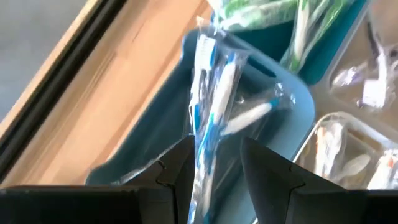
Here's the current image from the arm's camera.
how far the blue-grey bin @ [302, 112] from gripper fingers
[inches] Roughly is fine. Answer in JSON.
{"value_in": 5}

